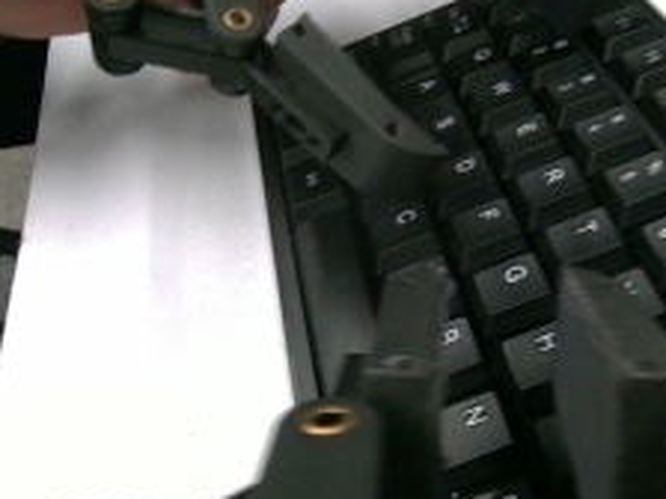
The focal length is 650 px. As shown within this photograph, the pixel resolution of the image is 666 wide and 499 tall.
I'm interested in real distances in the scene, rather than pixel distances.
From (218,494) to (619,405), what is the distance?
0.11 metres

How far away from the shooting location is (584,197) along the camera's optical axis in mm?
147

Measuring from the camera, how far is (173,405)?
17.6 cm

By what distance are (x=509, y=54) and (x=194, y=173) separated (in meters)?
0.11

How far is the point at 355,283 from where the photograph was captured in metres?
0.16

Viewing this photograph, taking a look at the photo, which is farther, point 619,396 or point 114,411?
point 114,411

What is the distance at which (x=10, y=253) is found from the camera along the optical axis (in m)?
1.30

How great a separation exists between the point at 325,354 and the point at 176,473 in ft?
0.16

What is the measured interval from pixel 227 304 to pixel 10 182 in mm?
1520

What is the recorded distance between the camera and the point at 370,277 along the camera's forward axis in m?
0.16

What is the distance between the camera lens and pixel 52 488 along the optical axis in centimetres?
17.4

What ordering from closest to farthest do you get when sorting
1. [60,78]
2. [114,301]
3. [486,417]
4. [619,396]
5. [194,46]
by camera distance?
[619,396], [486,417], [194,46], [114,301], [60,78]

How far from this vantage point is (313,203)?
0.593 ft

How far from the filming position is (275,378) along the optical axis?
16.9 centimetres

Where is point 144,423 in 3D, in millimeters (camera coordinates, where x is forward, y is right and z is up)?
(176, -48, -45)

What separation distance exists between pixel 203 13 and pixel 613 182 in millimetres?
105

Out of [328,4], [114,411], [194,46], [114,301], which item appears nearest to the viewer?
[194,46]

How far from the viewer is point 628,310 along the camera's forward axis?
3.15 inches

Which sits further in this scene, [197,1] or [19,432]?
[19,432]

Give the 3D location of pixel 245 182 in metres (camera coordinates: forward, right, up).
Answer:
(0.222, -0.028, 0.022)

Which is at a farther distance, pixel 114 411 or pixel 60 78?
pixel 60 78

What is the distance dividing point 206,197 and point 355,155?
8.2 cm

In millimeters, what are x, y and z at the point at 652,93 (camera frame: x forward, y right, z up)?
(162, 85, 42)
